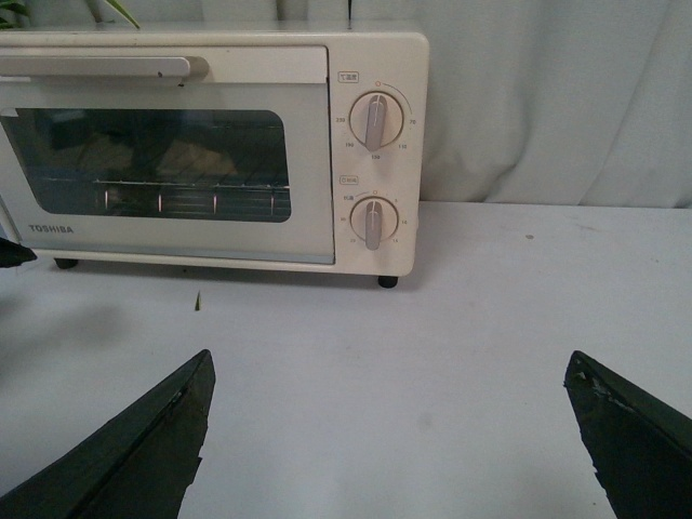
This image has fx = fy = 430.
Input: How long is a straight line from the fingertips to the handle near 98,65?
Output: 27.7 cm
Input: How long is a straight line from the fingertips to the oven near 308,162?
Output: 23.2 cm
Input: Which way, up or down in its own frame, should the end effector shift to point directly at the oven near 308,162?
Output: down
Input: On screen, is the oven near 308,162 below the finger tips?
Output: no
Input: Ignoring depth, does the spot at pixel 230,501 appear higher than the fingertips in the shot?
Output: no
